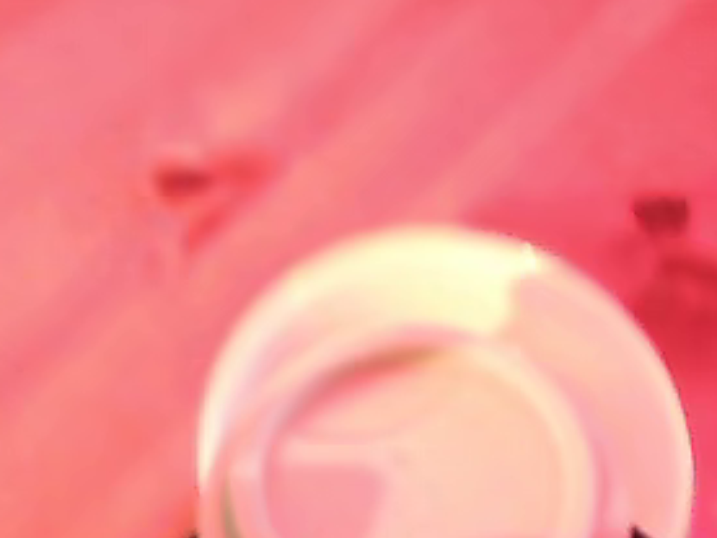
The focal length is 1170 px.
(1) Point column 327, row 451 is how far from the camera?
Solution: It's 0.099 m away.
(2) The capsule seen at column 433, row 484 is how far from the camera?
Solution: It's 0.096 m away.
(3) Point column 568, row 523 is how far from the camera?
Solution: It's 0.094 m away.
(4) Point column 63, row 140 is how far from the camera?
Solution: It's 0.322 m away.
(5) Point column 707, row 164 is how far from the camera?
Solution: It's 0.317 m away.
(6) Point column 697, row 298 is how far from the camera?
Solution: It's 0.297 m away.
